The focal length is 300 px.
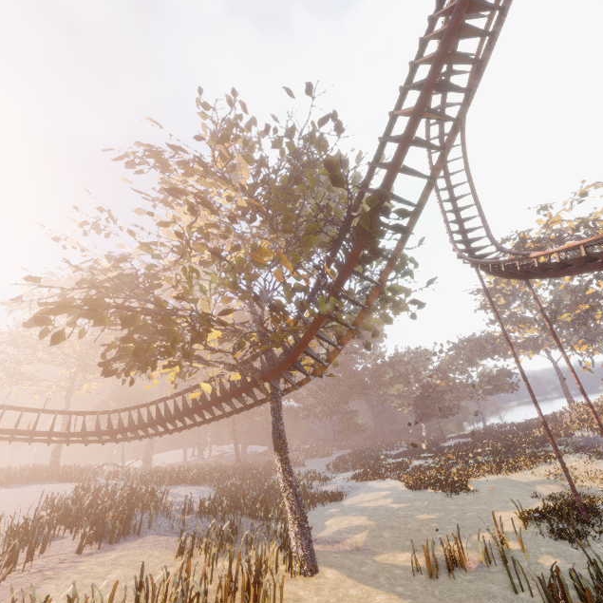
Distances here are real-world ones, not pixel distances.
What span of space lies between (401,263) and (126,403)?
49915 mm

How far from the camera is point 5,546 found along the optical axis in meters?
12.1

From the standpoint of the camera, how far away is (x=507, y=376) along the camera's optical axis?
62673 millimetres

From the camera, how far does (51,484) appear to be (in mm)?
27692

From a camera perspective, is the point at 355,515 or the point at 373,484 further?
the point at 373,484

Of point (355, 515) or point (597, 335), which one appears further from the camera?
point (597, 335)

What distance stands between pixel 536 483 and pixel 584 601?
15.4 metres

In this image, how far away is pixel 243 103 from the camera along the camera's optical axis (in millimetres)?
12792

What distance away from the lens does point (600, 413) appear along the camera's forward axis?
38.9m

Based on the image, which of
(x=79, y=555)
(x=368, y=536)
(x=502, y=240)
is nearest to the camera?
(x=79, y=555)

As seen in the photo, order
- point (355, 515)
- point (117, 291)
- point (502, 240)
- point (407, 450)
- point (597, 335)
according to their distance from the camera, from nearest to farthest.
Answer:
point (117, 291) → point (355, 515) → point (502, 240) → point (407, 450) → point (597, 335)

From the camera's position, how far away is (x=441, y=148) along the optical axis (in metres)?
9.36

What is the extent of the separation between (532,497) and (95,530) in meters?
21.9

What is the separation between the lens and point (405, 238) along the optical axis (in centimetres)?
1015

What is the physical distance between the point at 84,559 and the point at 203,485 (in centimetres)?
2180

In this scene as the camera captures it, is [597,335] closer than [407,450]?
No

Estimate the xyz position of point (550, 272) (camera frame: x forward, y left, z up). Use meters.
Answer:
(12.77, -10.46, 1.25)

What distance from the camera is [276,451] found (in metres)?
12.4

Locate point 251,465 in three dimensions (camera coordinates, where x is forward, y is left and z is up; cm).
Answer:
(4640, 769, -2506)

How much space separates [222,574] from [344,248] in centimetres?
1201

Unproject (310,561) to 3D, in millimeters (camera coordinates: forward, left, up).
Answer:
(10765, -302, -9217)

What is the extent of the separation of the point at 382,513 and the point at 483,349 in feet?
186

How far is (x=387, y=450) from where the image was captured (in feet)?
161
